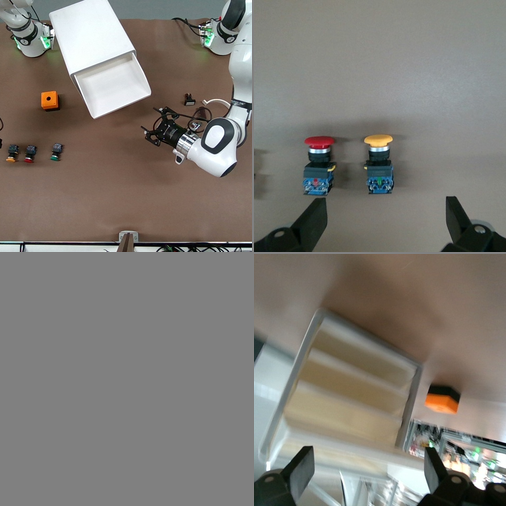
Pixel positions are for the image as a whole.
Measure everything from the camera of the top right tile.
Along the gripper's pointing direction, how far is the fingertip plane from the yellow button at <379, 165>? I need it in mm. 111 mm
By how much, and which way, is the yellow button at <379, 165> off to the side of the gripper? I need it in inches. Left: 0.6 in
